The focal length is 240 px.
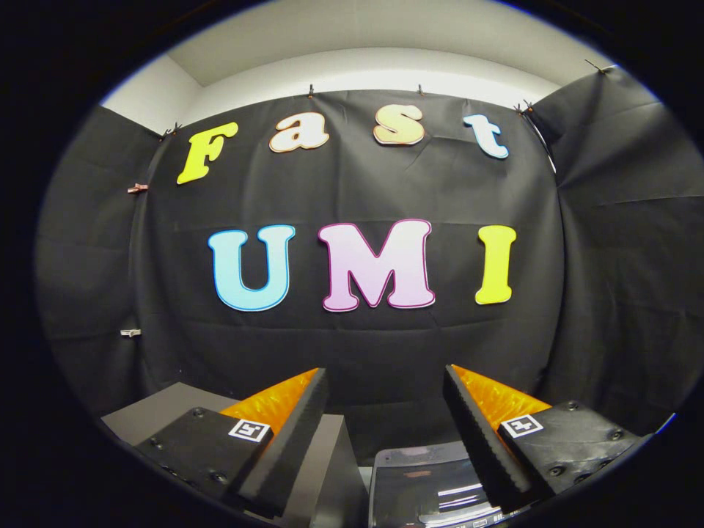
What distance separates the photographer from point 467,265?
708 mm

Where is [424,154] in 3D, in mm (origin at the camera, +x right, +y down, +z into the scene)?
(243, -450, 724)

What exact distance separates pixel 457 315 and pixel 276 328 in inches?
24.05

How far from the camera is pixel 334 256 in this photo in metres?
0.742

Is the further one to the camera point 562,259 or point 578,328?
point 562,259

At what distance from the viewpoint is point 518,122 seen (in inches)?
26.77

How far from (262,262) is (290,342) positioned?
31.8cm

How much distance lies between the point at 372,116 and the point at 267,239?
2.136 ft

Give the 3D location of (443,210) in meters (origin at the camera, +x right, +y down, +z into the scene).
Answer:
(0.295, -0.207, 0.718)

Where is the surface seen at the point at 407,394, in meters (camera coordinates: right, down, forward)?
(0.177, 0.529, 0.692)

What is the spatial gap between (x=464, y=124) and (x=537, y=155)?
1.238 feet

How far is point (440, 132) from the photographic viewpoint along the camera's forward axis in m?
0.713

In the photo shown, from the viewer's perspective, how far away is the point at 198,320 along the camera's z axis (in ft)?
2.509

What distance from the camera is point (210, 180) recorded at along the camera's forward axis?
76.2 centimetres

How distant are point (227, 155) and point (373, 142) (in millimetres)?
587

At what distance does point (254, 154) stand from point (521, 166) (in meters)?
1.059

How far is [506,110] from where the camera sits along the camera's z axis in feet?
2.230

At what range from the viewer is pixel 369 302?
727 millimetres

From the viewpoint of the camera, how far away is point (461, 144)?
711 millimetres
